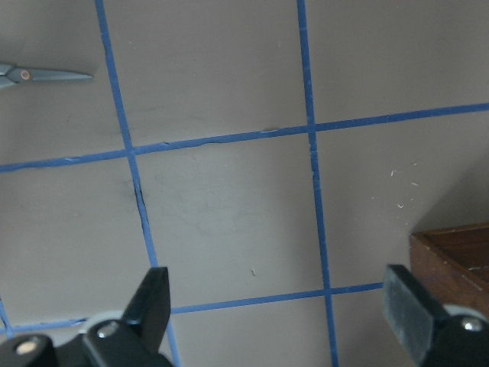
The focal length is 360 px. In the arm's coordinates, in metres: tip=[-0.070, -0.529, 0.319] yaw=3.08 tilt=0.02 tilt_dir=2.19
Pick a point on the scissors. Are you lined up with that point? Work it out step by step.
Scissors: at (12, 76)
Spot straight below the gripper: (261, 158)
Offset right in the image ≈ -0.304 m
Offset up in the image ≈ 0.109 m
Image right, in the arm's axes = (cos(yaw), sin(yaw)) = (cos(3.08), sin(3.08)) = (-0.998, 0.062)
Image up, in the arm's axes = (-sin(yaw), cos(yaw)) = (-0.062, -0.998)
Move = offset right × image right + offset up × image up = -0.304 × (-0.998, 0.062) + 0.109 × (-0.062, -0.998) = (0.297, -0.128) m
Target = tip + move = (-0.070, -0.529) + (0.297, -0.128) = (0.227, -0.657) m
Length of the move = √(0.297² + (-0.128)²) = 0.323 m
Lined up (within 0.02 m)? 0.323 ≥ 0.02, so no
